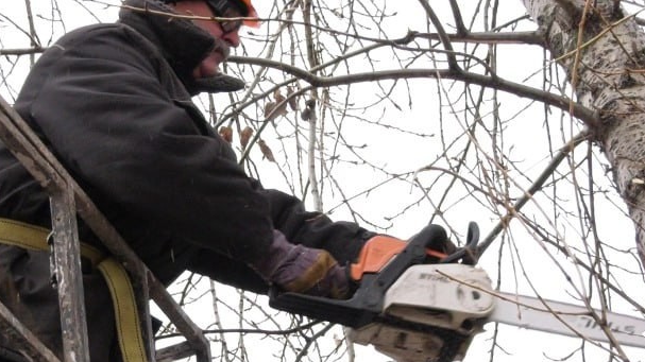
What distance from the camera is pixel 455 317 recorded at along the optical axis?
8.28 metres

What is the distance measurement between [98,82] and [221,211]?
418mm

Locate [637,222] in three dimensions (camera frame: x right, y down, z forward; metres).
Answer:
(0.70, 0.09, 7.61)

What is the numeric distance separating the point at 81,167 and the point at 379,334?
100 centimetres

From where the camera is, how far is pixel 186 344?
30.0 feet

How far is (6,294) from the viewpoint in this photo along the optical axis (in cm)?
760

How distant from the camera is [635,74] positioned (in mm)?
7805

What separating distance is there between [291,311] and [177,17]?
0.81 m

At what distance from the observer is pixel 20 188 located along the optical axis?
782cm

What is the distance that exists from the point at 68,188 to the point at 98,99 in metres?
0.39

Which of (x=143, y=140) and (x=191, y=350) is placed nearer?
(x=143, y=140)

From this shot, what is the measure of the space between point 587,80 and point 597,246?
116 cm

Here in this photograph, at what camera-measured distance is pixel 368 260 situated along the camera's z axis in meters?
8.49

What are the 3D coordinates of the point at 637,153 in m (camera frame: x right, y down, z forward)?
(0.71, -0.06, 7.70)

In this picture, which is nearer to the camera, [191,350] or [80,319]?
[80,319]

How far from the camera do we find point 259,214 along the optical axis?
8.17m

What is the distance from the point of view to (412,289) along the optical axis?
8.15 m

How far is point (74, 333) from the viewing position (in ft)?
24.1

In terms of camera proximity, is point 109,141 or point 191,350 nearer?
point 109,141

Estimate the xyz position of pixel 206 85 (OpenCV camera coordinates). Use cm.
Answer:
(-31, -26, 921)

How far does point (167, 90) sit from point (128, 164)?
0.82 m
